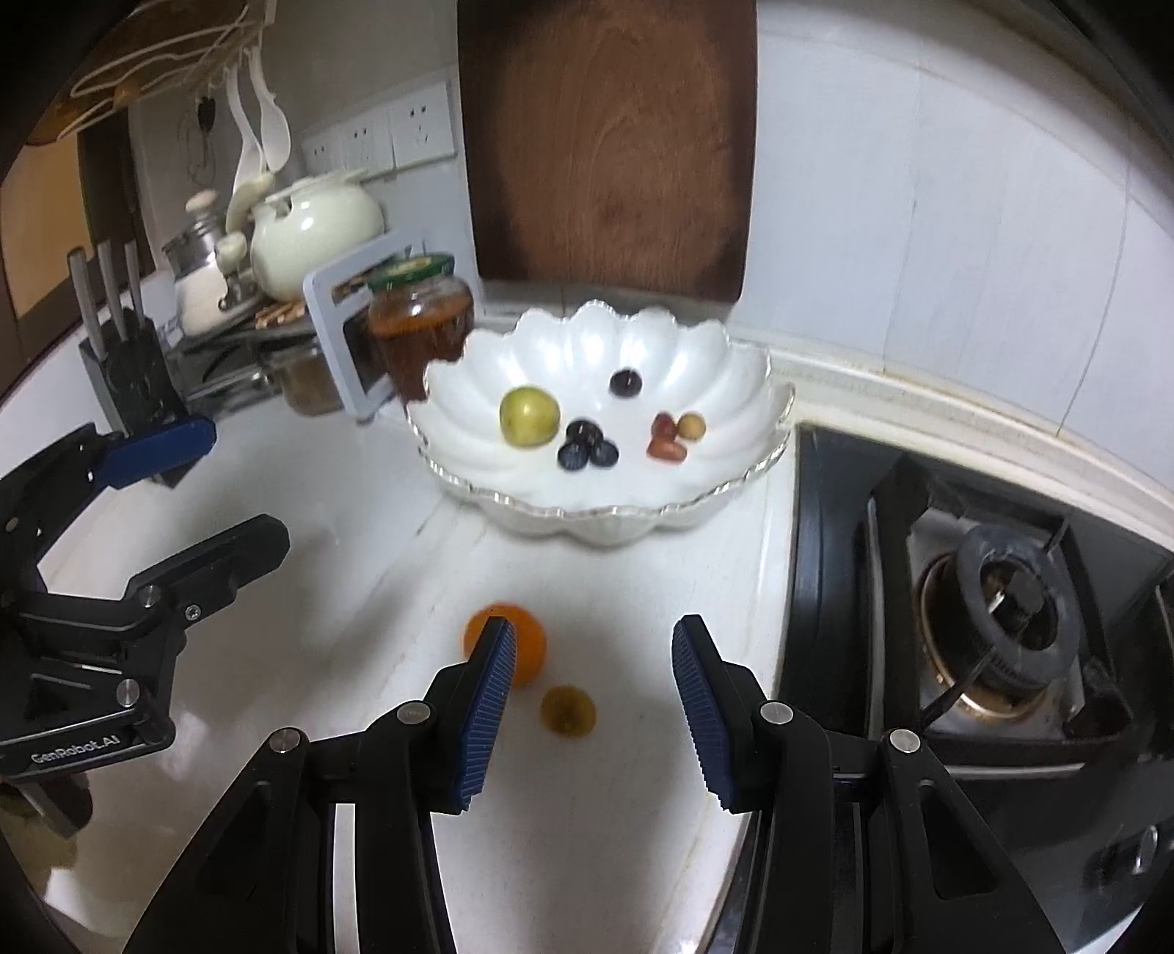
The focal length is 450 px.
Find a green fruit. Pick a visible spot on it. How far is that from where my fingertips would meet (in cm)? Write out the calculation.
Where the fingertips would meet: at (597, 629), depth ≈ 12.9 cm
Green fruit: at (527, 412), depth ≈ 33.3 cm
Forward = object depth - fingertip depth = 33.3 - 12.9 = 20.4 cm
Right of the fingertips ≈ -5.1 cm
Down from the fingertips ≈ -10.6 cm
Distance = sqrt(forward^2 + right^2 + down^2) = sqrt(20.4^2 + (-5.1)^2 + (-10.6)^2) = 23.5 cm
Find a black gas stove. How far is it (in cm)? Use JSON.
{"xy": [968, 610], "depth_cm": 18.4}
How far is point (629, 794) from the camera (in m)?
0.187
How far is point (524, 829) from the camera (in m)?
0.175
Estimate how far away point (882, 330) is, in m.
0.344
